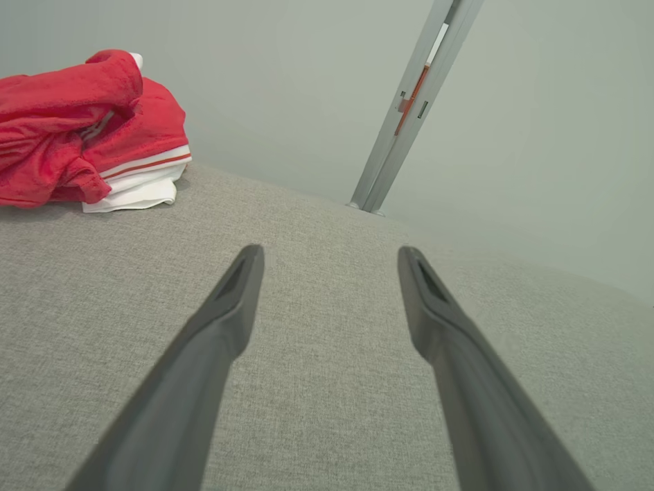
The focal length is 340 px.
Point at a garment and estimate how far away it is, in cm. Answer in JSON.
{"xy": [57, 127], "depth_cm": 25.3}
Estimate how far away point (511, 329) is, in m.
0.343
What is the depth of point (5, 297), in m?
0.207
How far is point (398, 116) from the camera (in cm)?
68.8
